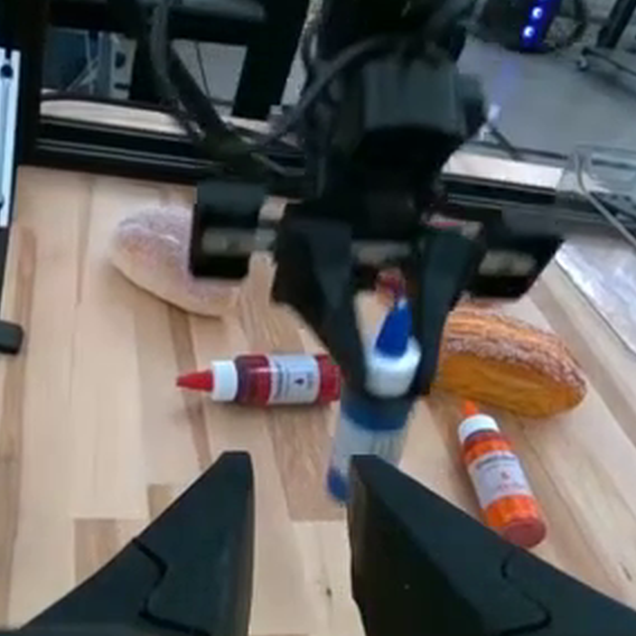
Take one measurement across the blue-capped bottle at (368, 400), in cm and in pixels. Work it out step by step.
Actual size ≈ 2.9 cm
Endpoints: (344, 396), (410, 409)
Apparent size = √((410 - 344)² + (409 - 396)²) = 67 px
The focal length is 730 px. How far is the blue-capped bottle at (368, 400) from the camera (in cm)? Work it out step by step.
Distance = focal length × actual size / apparent size = 730 × 2.9 / 67 = 31.6 cm
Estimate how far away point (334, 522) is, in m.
0.456
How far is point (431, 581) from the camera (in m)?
0.072
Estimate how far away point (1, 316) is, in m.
0.527
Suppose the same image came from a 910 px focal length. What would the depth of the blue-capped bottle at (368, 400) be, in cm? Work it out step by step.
Distance = focal length × actual size / apparent size = 910 × 2.9 / 67 = 39.4 cm
